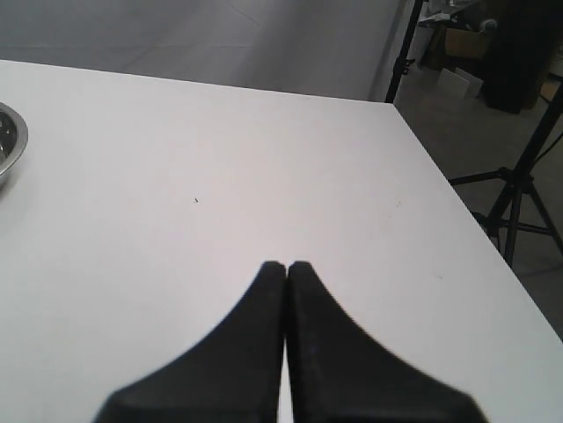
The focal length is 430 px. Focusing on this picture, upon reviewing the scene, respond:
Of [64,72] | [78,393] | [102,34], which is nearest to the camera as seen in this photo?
[78,393]

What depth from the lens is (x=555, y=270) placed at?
157.1cm

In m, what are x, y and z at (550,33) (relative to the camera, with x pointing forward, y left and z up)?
(2.664, -1.644, 0.981)

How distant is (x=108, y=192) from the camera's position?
419 millimetres

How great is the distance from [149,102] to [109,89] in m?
0.062

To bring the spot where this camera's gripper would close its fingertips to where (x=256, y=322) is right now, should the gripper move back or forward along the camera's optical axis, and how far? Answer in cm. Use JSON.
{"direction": "back", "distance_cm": 3.7}

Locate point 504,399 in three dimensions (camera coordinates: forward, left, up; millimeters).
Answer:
(311, -159, -146)

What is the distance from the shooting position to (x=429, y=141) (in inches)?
90.10

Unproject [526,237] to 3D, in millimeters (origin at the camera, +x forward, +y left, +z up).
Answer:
(1715, -964, -169)

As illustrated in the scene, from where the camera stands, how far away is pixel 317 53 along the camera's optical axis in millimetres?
1139

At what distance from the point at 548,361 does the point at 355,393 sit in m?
0.368

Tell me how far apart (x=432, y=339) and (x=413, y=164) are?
0.931ft

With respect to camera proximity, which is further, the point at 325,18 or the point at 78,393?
the point at 325,18

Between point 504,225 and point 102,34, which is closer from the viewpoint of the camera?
point 102,34

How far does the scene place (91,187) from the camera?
0.421 metres

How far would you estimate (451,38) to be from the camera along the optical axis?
3355 mm

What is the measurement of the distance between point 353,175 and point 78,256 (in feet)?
1.029

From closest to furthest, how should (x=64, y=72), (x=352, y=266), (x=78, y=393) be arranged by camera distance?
1. (x=78, y=393)
2. (x=352, y=266)
3. (x=64, y=72)

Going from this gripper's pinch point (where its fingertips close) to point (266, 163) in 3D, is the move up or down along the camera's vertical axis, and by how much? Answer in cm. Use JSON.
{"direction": "up", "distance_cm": 7.0}

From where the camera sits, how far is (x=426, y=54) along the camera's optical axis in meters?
3.519

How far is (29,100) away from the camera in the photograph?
1.767ft

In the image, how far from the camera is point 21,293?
1.022ft

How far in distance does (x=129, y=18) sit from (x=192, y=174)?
779 millimetres

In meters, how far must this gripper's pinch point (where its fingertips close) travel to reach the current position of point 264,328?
0.041

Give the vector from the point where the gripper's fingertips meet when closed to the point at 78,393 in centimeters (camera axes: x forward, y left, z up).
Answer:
(14.2, 12.2, -8.6)

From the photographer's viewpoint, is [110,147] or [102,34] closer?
[110,147]

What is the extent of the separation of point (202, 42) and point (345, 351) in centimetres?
116.4
